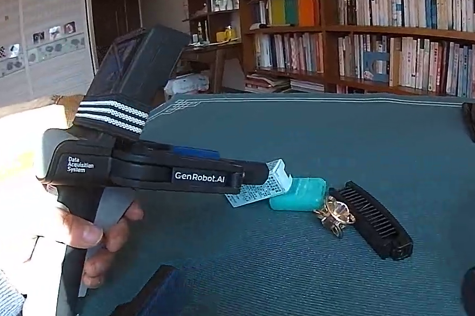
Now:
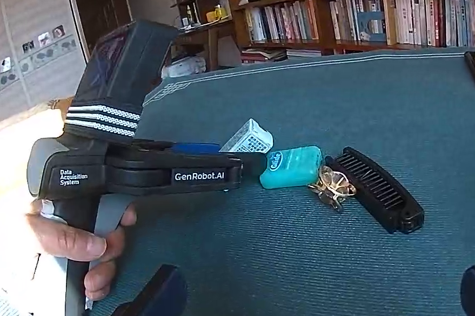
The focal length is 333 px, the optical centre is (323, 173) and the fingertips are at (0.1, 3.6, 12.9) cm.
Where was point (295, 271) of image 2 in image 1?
[295, 283]
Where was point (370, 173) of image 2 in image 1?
[369, 206]
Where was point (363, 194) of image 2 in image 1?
[361, 223]
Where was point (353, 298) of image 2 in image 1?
[346, 311]
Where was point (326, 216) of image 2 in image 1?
[327, 239]
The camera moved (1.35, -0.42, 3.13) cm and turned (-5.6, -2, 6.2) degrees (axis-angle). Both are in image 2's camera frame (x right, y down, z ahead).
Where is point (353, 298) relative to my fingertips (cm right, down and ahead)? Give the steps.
Match in image 1: (346, 311)
Lens distortion: too large to triangulate
Estimated depth ≈ 17.7 cm
Right of the camera ≈ 1.7 cm
Down from the camera ≈ 7.0 cm
Offset = (right, down, depth) - fingertips = (1.7, 7.0, 17.7) - (0.1, 3.6, 12.9) = (1.6, 3.4, 4.8) cm
Would the fingertips close on that exact spot? no
